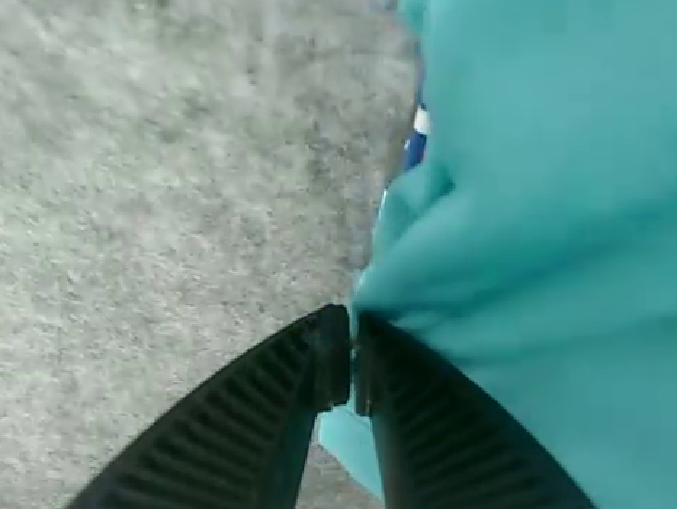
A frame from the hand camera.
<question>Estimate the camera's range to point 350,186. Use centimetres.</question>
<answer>Around 15.3 centimetres</answer>
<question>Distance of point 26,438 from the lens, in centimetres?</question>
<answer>Around 24.5 centimetres</answer>
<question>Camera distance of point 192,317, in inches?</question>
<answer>Around 7.5 inches</answer>
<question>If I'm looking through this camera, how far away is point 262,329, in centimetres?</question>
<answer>Around 18.9 centimetres</answer>
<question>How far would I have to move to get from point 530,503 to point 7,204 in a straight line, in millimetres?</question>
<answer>Around 148 millimetres</answer>
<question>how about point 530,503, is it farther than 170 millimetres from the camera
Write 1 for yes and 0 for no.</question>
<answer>0</answer>
